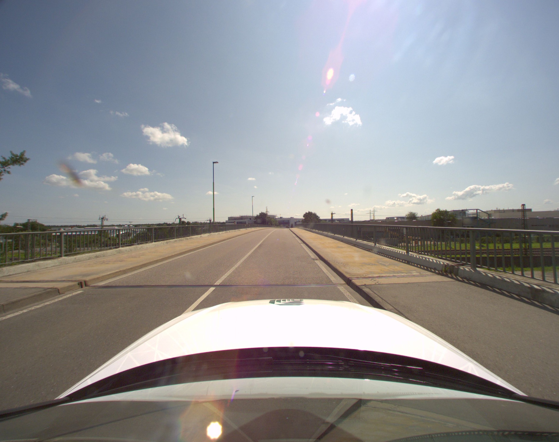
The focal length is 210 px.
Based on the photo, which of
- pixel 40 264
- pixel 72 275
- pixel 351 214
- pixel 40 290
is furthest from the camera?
pixel 351 214

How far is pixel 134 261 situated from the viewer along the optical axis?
7.54 m

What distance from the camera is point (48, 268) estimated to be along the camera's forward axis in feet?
21.1

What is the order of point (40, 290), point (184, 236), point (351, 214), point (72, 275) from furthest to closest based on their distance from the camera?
point (351, 214) > point (184, 236) > point (72, 275) > point (40, 290)

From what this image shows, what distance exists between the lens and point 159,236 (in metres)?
13.0

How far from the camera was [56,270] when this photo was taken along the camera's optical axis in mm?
6062

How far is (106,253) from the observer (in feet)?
29.0

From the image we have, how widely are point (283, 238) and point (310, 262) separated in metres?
11.2

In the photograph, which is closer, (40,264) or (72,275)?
(72,275)

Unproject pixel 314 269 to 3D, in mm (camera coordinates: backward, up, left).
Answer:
(-6655, -1562, -999)

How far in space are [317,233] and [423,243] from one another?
1601 cm

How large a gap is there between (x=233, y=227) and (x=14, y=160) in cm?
2440

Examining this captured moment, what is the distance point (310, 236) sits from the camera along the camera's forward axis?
19.0 m

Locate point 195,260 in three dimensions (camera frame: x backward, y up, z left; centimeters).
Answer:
(-840, -163, 352)

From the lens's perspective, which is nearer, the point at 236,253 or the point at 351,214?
the point at 236,253

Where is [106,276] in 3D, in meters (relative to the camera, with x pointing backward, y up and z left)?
(-5.83, -1.57, 4.93)

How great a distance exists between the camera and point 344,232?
14528mm

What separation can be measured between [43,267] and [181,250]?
457 cm

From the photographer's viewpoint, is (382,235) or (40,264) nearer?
(40,264)

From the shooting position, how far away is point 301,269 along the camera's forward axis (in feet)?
21.8

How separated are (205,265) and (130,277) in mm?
2179

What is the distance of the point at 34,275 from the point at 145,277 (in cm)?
287

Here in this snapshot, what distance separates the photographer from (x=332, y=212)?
71289 mm
